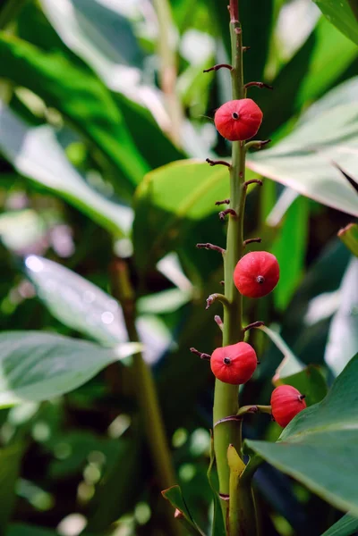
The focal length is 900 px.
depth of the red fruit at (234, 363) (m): 0.385
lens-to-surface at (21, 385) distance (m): 0.490
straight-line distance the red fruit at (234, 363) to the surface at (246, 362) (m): 0.005
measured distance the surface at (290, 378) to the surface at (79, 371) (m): 0.118
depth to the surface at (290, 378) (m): 0.504
